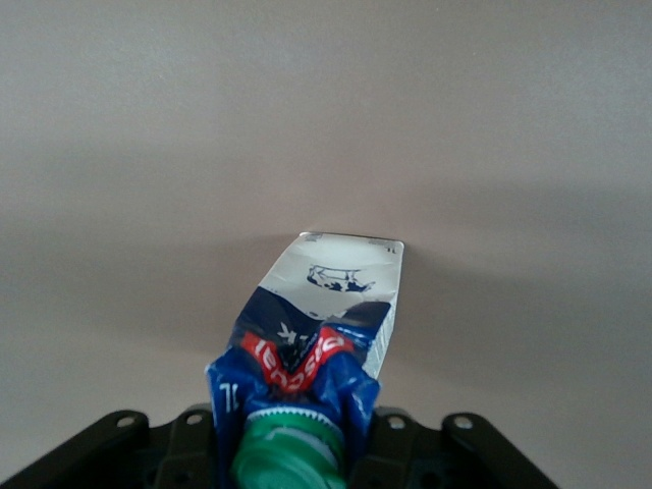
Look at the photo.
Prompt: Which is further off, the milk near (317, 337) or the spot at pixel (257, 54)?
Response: The spot at pixel (257, 54)

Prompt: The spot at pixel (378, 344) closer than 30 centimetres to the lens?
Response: Yes

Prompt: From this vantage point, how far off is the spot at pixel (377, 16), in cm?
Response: 23.9 centimetres

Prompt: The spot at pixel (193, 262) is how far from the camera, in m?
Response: 0.302 metres

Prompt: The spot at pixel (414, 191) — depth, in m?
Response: 0.268 metres

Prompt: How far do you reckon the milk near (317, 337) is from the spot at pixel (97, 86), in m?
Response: 0.249 metres

